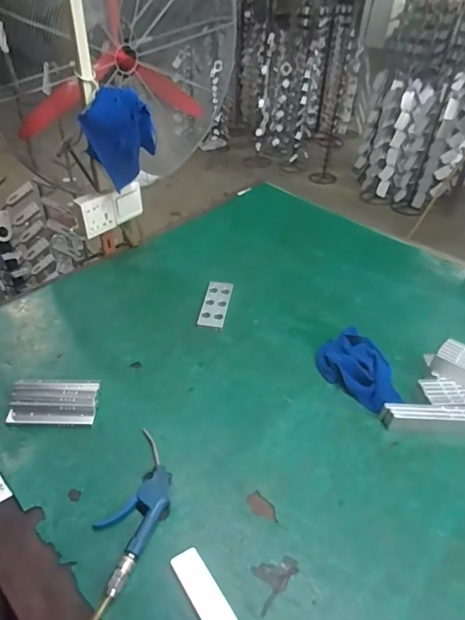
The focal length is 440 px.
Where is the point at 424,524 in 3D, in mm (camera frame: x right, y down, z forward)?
(282, 318, 643)

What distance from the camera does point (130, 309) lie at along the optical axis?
3.295 feet

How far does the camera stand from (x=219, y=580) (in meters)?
0.556

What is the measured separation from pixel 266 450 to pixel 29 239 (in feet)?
4.363

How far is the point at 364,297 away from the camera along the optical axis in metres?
1.092

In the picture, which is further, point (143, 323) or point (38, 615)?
point (143, 323)

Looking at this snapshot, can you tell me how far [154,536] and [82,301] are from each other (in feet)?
2.012

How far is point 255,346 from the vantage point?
0.943 meters

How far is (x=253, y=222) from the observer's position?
51.25 inches

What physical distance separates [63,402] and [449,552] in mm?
656

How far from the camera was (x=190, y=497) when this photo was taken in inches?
25.81

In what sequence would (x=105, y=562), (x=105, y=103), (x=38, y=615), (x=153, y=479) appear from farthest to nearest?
(x=105, y=103), (x=153, y=479), (x=105, y=562), (x=38, y=615)

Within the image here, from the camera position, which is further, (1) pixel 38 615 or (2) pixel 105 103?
(2) pixel 105 103

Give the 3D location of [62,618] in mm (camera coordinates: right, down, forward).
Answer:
(-219, 398, 503)

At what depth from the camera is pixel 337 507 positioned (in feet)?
2.157

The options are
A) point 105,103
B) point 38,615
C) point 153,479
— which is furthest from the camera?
point 105,103

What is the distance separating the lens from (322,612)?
1.766 feet

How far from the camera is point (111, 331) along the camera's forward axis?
0.952 meters

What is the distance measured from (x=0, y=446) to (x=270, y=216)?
937 mm

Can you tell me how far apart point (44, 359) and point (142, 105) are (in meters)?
0.560

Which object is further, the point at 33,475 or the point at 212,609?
the point at 33,475

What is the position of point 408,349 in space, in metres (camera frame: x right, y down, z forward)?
(0.347, 0.085, 0.919)

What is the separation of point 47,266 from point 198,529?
144.3cm
